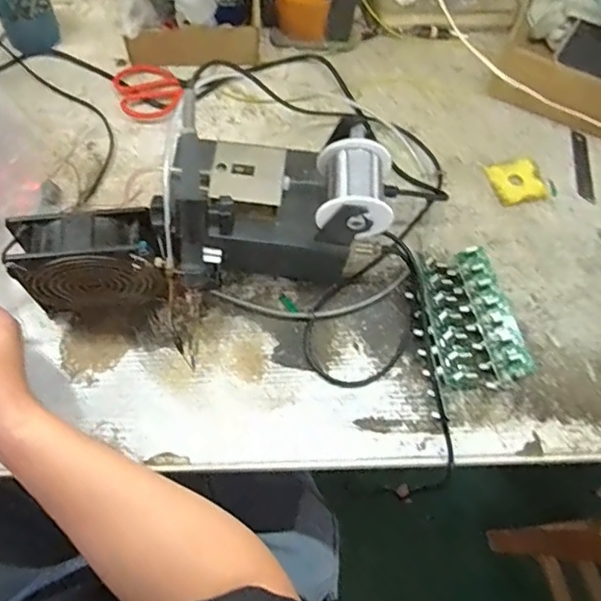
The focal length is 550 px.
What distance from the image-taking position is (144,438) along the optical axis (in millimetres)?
483

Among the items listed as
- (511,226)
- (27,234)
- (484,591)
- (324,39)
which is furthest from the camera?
(484,591)

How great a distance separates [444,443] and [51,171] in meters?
0.492

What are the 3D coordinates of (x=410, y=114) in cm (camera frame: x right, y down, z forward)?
(13.1, -22.3, 66.2)

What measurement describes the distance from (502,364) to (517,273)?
0.108 metres

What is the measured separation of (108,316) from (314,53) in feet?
1.378

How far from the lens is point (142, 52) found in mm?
629

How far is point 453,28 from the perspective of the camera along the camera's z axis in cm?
70.5

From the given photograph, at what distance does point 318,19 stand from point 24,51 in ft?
1.197

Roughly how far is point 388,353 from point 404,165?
0.739 ft

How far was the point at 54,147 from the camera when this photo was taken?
588mm

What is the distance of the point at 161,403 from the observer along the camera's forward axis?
1.633ft

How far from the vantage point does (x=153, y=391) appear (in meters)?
0.500

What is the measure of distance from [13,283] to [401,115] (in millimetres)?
476

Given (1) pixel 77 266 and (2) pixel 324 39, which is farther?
(2) pixel 324 39

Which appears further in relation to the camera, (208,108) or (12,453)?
(208,108)

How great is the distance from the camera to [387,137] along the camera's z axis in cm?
64.5

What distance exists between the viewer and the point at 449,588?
1.197m

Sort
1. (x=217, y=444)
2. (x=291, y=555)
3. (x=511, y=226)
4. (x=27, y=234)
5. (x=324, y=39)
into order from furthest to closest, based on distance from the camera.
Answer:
(x=324, y=39) > (x=511, y=226) > (x=291, y=555) > (x=217, y=444) > (x=27, y=234)

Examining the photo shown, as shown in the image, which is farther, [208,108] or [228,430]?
[208,108]

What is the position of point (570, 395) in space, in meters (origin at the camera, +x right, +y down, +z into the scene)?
(0.250, 0.088, 0.543)

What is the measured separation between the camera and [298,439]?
49.6 cm

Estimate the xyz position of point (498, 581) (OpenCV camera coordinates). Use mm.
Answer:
(389, 556, 1155)
